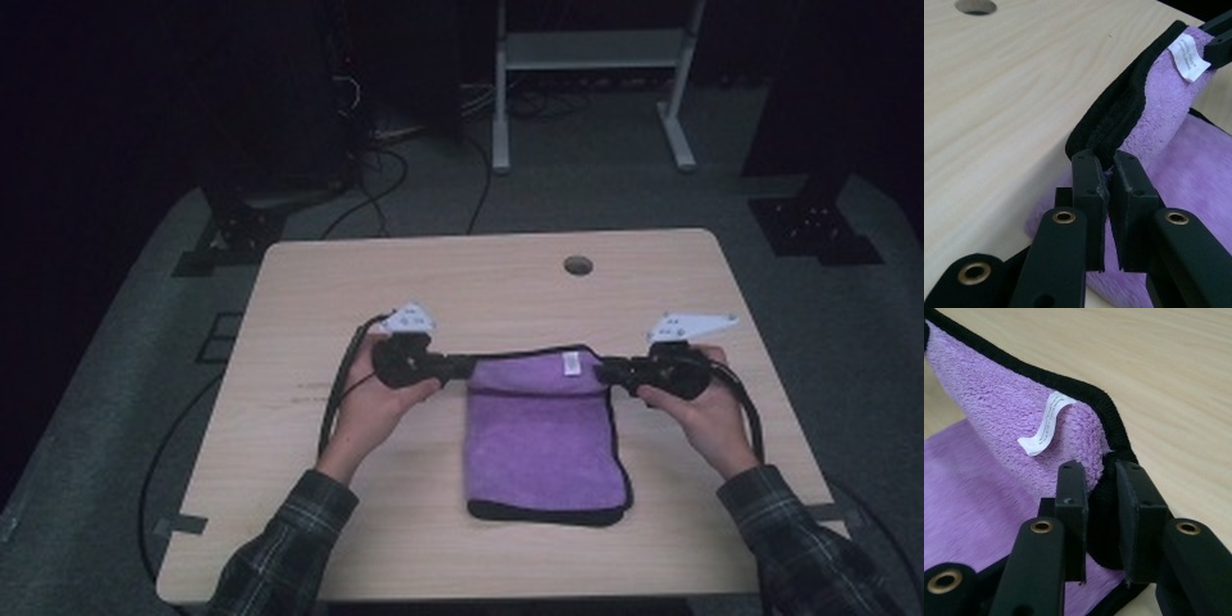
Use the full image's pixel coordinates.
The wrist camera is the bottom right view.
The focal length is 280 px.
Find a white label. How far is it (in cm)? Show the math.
Pixel: (1045, 425)
Edge pixels: (1026, 452), (1066, 395)
Size in pixels = √((1066 − 1026)² + (452 − 395)²) = 70 px
Real size ≈ 3.0 cm
Distance from the camera = focal length × real size / size in pixels = 280 × 3.0 / 70 = 12.0 cm
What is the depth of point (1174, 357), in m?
0.292
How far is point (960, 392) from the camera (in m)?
0.157
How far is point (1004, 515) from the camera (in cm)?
19.2
